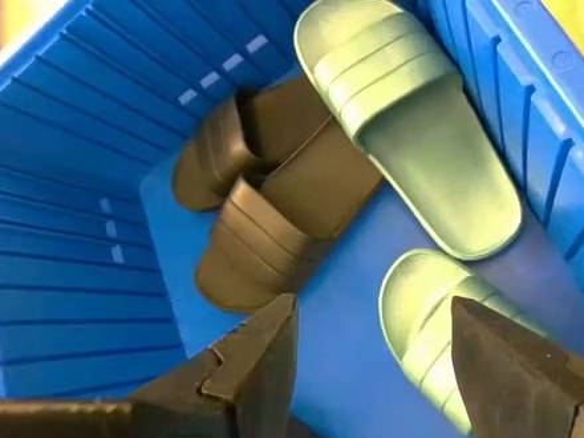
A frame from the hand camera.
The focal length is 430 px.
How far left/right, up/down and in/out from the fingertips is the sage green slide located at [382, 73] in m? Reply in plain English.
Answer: From the current fingertip position, the sage green slide located at [382, 73] is reached by moving 0.020 m right, 0.066 m up and 0.264 m forward.
